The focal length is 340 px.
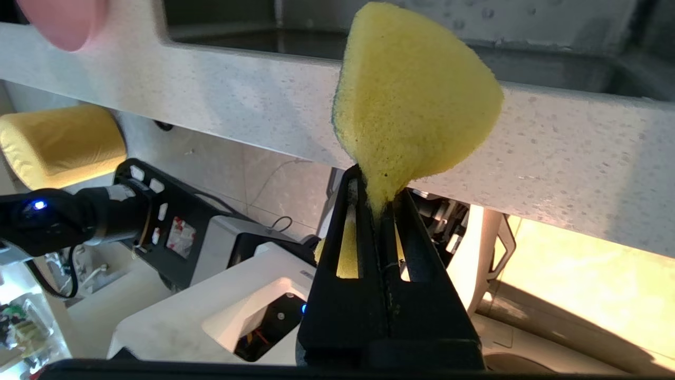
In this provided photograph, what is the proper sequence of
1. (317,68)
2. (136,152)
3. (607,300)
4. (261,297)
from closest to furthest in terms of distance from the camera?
1. (317,68)
2. (261,297)
3. (607,300)
4. (136,152)

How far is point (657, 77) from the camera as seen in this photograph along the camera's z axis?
0.249 metres

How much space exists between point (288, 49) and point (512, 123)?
25.6 centimetres

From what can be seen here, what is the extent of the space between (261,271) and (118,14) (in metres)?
0.370

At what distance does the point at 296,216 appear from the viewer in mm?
1541

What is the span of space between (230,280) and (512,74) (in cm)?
33.4

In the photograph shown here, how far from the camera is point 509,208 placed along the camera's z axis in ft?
0.911

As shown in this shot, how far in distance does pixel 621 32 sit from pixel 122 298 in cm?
197.4

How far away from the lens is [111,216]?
1.576 ft

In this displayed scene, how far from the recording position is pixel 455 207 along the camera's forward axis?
1.080 metres

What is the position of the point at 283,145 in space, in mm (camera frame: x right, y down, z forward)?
(-58, -50, 365)

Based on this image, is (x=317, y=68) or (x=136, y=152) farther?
(x=136, y=152)

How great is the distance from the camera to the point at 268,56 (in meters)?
0.339

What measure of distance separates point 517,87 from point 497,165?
0.060 m

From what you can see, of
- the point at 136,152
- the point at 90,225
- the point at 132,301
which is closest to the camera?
the point at 90,225

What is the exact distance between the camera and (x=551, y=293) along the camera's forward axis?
1145 mm

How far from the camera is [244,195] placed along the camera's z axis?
167.5cm

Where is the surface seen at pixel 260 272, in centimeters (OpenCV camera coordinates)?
(-9.1, 9.4, 39.8)

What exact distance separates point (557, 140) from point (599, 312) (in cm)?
117.9

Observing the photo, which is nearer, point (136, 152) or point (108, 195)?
point (108, 195)

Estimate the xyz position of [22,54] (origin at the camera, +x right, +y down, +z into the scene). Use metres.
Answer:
(-0.532, -0.234, 0.572)

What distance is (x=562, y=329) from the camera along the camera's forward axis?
1.160 m

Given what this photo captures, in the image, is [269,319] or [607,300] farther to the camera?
[607,300]
